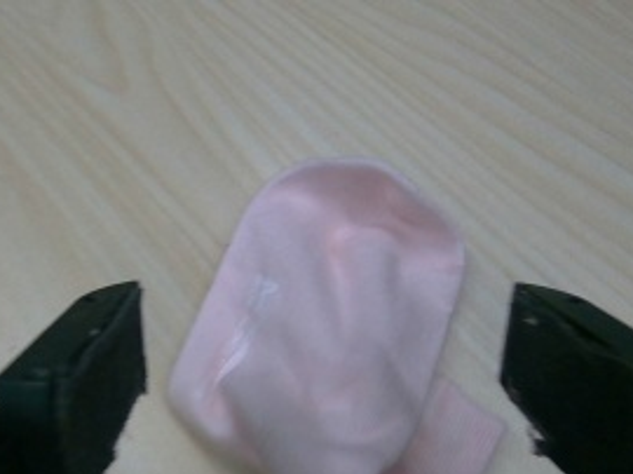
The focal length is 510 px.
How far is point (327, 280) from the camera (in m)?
0.150
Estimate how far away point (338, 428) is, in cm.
12.5
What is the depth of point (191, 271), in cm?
17.5
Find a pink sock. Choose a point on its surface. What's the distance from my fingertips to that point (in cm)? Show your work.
Where the fingertips would meet: pixel (318, 320), depth ≈ 11.2 cm
Pink sock: pixel (305, 388), depth ≈ 13.7 cm
Forward = object depth - fingertip depth = 13.7 - 11.2 = 2.5 cm
Right of the fingertips ≈ -0.1 cm
Down from the fingertips ≈ 2.0 cm
Straight-line distance = √(forward² + right² + down²) = √(2.5² + (-0.1)² + 2.0²) = 3.2 cm
